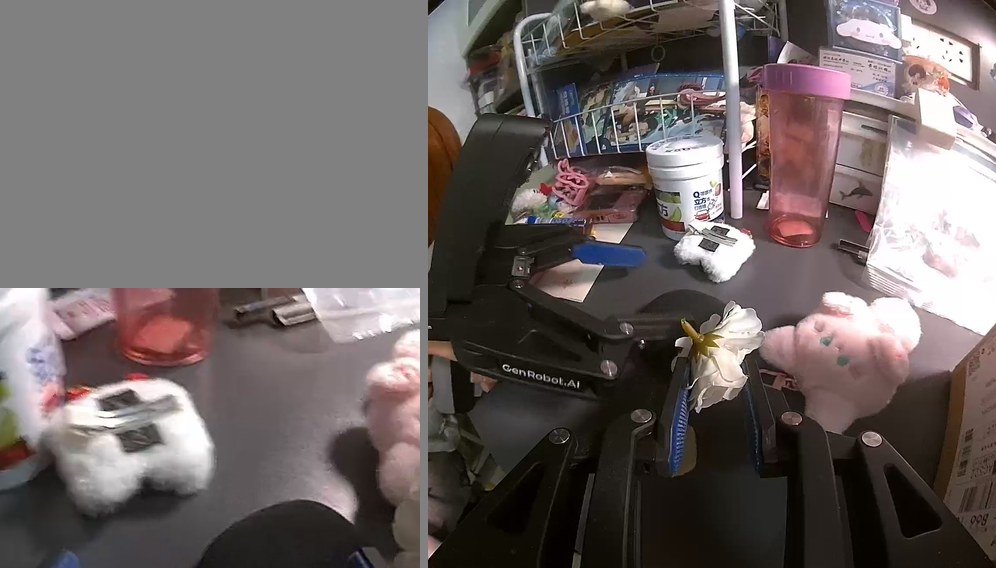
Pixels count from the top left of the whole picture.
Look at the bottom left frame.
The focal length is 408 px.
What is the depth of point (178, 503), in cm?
15.8
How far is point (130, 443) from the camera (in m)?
0.146
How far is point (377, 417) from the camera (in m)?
0.170
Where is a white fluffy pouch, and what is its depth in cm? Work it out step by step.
Location: (136, 452)
Opposite edges: (53, 459), (206, 426)
Size in the image = sqrt((206 - 53)^2 + (459 - 426)^2) = 157 px
Physical size ≈ 6.0 cm
Distance = focal length * physical size / size in the image = 408 * 6.0 / 157 = 15.6 cm
